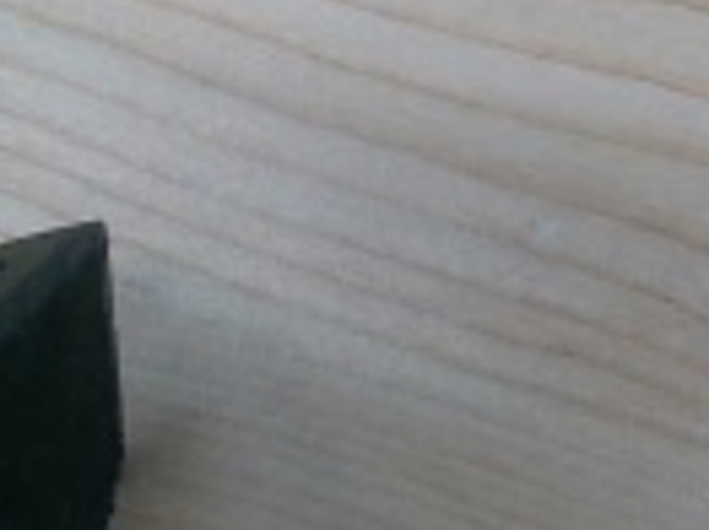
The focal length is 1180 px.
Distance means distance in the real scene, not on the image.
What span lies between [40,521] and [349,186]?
1.90 inches

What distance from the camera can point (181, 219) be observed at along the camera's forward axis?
0.118 meters

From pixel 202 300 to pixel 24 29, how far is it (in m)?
0.039

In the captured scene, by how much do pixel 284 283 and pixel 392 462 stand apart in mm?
20

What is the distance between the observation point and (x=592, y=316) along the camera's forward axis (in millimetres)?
109

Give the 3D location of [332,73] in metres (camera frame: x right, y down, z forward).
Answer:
(-0.002, -0.020, 0.123)

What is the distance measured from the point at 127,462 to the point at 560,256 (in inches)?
1.74

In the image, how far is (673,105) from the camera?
11.7 cm

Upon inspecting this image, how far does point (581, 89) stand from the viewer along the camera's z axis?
11.9 centimetres

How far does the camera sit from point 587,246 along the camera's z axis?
112mm

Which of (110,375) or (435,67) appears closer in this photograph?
(110,375)

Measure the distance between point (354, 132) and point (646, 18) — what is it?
3.4cm

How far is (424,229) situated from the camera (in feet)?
0.375

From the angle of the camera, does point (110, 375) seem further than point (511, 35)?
No

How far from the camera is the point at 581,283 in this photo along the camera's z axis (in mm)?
110

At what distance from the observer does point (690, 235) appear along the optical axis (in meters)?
0.111

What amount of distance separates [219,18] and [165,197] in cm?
2.2

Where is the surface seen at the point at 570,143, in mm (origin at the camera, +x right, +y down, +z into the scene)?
(22, -12, 117)

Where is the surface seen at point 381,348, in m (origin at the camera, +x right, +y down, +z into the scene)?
(0.003, 0.008, 0.110)

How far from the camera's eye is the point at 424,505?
10.3 centimetres
